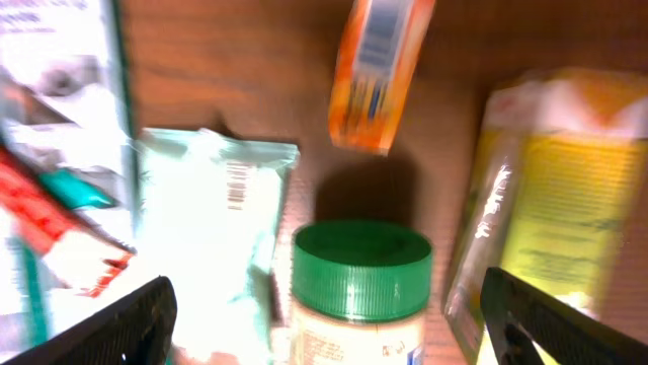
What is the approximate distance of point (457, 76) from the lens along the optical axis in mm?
169

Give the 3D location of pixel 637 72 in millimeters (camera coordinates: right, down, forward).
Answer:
(158, -54, 163)

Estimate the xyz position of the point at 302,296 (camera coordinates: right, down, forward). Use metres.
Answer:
(-0.008, 0.048, 0.136)

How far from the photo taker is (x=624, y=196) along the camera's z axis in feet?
0.388

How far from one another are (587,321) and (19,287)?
0.266m

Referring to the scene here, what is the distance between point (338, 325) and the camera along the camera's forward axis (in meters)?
0.126

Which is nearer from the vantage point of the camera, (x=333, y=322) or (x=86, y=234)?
(x=333, y=322)

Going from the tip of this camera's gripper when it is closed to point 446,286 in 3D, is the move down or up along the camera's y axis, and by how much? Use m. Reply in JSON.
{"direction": "down", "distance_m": 0.026}

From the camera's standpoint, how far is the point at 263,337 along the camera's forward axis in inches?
6.96

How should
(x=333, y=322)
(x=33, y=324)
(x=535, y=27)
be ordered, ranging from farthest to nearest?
1. (x=33, y=324)
2. (x=535, y=27)
3. (x=333, y=322)

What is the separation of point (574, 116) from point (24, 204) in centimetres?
25.7

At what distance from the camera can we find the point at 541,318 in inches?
2.71

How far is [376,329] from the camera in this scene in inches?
4.91

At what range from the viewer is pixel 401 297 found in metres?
0.126

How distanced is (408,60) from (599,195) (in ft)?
0.281

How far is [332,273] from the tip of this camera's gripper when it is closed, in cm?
3.1

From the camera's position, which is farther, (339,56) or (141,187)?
(141,187)

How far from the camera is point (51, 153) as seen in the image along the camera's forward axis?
6.83 inches

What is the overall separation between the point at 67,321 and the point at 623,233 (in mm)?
319

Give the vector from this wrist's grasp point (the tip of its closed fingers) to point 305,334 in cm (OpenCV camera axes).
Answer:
(-0.6, 2.8, 4.1)

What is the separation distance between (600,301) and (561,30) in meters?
0.149

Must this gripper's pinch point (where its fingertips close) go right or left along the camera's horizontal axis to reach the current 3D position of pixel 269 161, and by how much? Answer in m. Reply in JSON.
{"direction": "left", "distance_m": 0.026}

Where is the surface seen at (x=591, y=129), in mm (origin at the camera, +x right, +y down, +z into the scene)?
(97, -18, 116)

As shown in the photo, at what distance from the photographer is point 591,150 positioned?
0.386 ft

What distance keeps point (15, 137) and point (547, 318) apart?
0.241 meters

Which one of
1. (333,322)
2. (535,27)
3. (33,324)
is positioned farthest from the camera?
(33,324)

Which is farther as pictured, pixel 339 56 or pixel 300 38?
pixel 300 38
